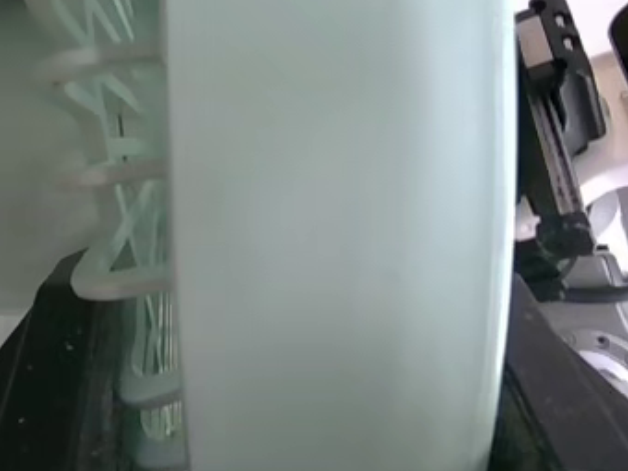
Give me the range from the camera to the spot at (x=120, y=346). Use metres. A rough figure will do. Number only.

0.07

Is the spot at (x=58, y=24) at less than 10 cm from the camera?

Yes

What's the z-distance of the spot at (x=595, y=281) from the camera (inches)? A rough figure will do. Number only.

10

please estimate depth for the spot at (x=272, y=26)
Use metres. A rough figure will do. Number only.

0.05

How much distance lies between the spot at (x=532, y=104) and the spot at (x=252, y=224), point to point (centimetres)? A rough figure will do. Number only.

16

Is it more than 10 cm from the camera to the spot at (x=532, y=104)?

Yes

